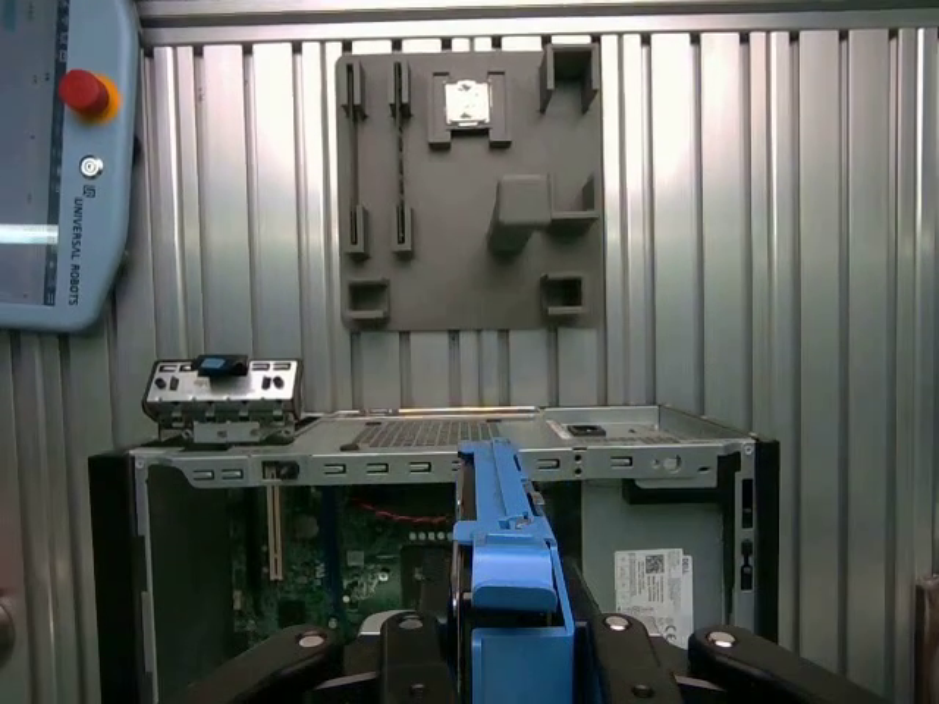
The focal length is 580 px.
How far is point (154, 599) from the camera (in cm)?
31.0
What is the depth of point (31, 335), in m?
0.468
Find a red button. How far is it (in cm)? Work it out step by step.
Pixel: (82, 91)
Edges: (70, 106), (97, 79)
Span in the image = sqrt((97 - 70)^2 + (106 - 79)^2) = 38 px
True span ≈ 2.7 cm
Distance from the camera = focal length * true span / span in the image = 580 * 2.7 / 38 = 41.2 cm
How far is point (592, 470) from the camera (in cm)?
29.9
